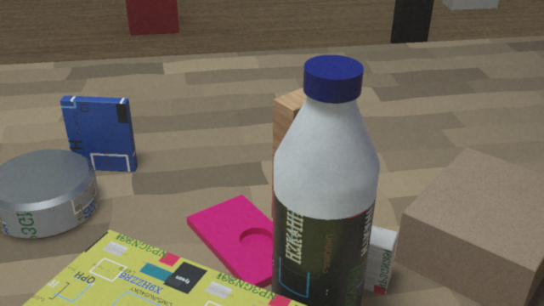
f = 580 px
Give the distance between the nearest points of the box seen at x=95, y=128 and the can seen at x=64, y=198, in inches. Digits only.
0.6
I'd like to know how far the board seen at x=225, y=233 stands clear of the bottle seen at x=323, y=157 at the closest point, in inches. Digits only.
0.5
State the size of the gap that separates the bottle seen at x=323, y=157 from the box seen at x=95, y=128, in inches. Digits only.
7.9
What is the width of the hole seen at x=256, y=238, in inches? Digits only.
1.1
